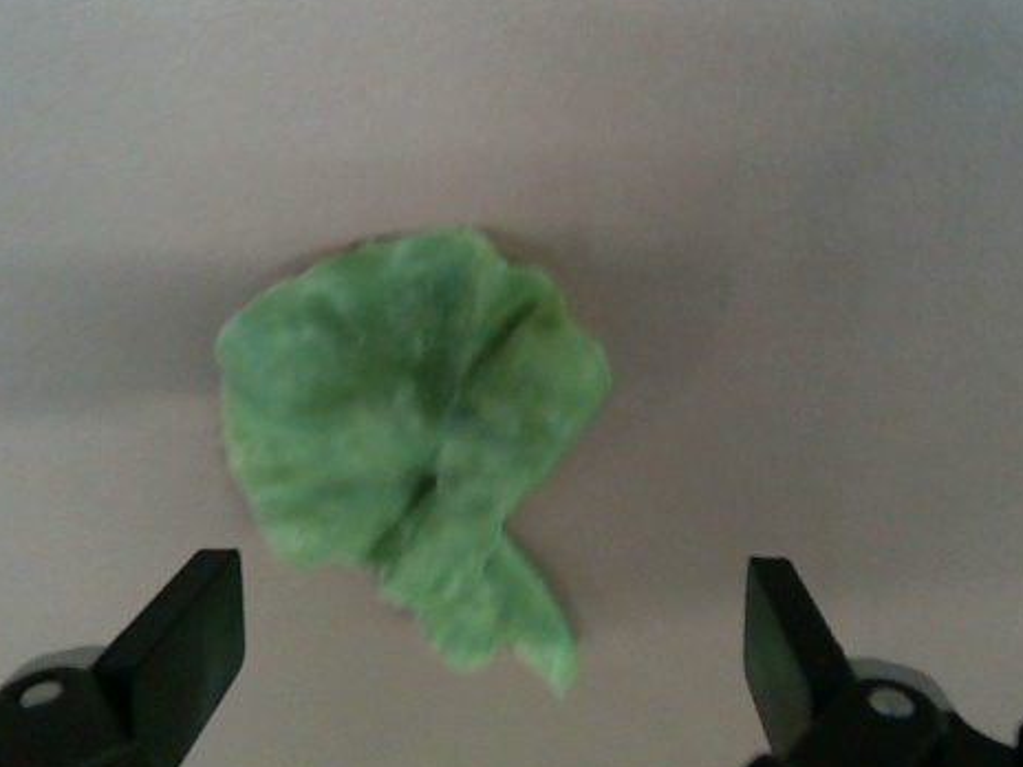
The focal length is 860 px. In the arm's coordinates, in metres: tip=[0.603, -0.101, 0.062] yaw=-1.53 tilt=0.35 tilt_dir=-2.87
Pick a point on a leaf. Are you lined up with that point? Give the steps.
Leaf: at (413, 377)
Going straight down, the gripper lands at: (489, 446)
Error right in the image ≈ -0.018 m
Error up in the image ≈ 0.015 m
Image right, in the arm's axes = (cos(yaw), sin(yaw)) = (cos(-1.53), sin(-1.53)) = (0.041, -0.999)
Image up, in the arm's axes = (-sin(yaw), cos(yaw)) = (0.999, 0.041)
Move = error right × image right + error up × image up = -0.018 × (0.041, -0.999) + 0.015 × (0.999, 0.041) = (0.014, 0.019) m
New position = tip + move = (0.603, -0.101) + (0.014, 0.019) = (0.617, -0.082) m
Distance to move = √(0.014² + 0.019²) = 0.024 m
Lined up (within 0.02 m)? 0.024 ≥ 0.02, so no
